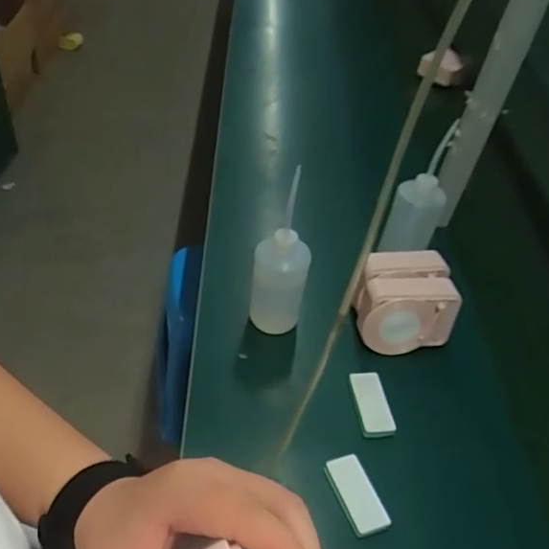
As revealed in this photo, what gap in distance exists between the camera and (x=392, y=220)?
33.70 inches

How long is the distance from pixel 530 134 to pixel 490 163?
119 millimetres

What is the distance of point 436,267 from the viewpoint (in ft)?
2.636

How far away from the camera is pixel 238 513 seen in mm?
230

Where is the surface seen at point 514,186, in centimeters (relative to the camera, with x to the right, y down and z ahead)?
(62.4, -22.8, 151.8)

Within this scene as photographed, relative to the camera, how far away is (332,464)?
2.191ft

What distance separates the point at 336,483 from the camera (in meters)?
0.657

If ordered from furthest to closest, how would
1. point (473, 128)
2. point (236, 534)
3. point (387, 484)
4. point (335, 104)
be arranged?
point (335, 104) → point (473, 128) → point (387, 484) → point (236, 534)

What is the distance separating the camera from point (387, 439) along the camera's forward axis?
2.364ft

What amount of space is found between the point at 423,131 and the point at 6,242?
57.94 inches

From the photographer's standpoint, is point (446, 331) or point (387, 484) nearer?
point (387, 484)

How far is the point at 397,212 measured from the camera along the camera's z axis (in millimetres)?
861

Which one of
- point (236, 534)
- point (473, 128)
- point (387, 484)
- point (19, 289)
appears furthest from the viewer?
point (19, 289)

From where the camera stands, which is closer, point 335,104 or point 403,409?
point 403,409

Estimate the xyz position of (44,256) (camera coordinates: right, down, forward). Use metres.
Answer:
(-0.867, -0.068, 1.990)

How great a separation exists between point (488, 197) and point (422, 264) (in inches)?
33.98

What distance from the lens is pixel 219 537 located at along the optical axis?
0.229 m

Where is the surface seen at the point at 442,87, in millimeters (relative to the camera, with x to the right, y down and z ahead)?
(396, -444, 1379)

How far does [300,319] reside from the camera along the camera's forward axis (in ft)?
2.632

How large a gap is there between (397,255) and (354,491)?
0.341 meters

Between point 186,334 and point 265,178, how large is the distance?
0.380 meters

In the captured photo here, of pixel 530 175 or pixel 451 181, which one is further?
pixel 530 175

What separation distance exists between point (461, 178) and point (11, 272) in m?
1.637
